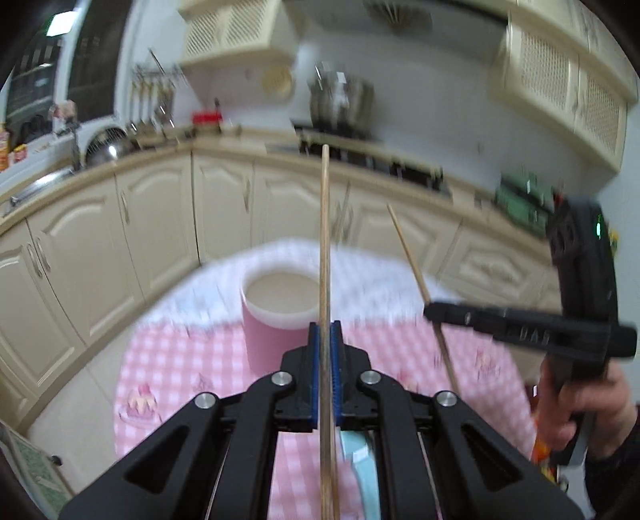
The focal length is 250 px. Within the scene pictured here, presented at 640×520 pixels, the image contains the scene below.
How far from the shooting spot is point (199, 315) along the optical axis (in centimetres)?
29.9

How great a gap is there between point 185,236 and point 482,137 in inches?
66.26

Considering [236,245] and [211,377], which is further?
[236,245]

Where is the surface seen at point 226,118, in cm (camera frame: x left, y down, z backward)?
(69.3, -108.1, -144.5)

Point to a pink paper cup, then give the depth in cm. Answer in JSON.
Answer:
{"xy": [280, 316], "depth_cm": 18.5}

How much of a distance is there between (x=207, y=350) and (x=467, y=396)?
33.8 cm

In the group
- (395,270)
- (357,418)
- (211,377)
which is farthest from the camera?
(395,270)

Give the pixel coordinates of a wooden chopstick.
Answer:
[325,224]

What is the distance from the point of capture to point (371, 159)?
0.85 m

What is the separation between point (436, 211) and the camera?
735 millimetres

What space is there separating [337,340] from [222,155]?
109.5 centimetres

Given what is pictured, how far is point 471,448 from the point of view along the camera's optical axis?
47 millimetres

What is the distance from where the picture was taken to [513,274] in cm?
70.4

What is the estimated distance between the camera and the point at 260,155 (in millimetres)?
885

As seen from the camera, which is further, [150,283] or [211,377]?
[150,283]

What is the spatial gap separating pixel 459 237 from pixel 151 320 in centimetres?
85.7

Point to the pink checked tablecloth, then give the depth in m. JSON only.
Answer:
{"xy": [176, 360], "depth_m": 0.237}

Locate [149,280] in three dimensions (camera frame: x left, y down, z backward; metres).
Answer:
(0.881, 0.063, -1.029)

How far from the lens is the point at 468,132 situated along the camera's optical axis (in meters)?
0.97

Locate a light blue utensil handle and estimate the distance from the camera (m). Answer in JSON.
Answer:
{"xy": [362, 476], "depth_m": 0.168}

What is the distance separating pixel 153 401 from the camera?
18.7cm
